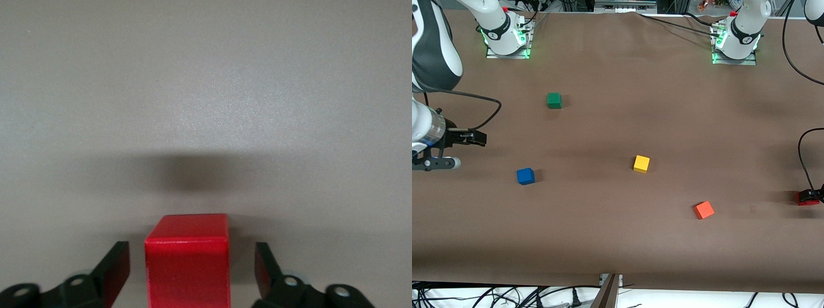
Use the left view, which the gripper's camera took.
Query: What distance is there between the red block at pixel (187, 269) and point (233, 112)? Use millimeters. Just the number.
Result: 111
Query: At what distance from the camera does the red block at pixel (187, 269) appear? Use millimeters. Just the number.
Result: 144
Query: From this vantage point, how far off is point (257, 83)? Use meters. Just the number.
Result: 0.183
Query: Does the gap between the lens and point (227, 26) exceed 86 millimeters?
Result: Yes.
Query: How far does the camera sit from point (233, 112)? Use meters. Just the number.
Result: 0.185
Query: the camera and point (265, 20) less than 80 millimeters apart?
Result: No.
